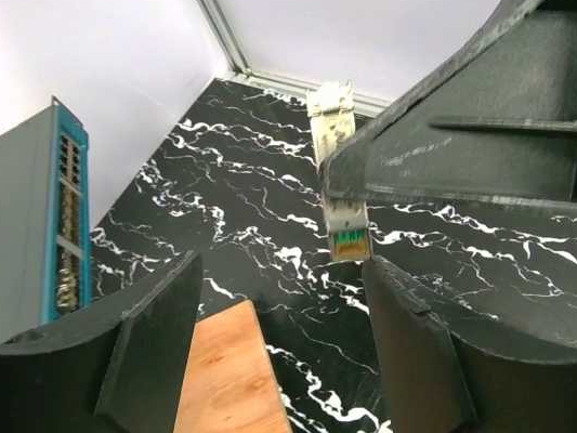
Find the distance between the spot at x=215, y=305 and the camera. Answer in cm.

About 58.8 cm from the camera.

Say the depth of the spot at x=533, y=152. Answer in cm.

12.2 cm from the camera.

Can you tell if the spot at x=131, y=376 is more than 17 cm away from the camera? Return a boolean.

false

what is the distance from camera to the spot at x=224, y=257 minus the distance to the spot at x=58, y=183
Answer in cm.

28.6 cm, approximately.

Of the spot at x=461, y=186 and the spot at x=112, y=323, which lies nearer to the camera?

The spot at x=112, y=323 is in front.

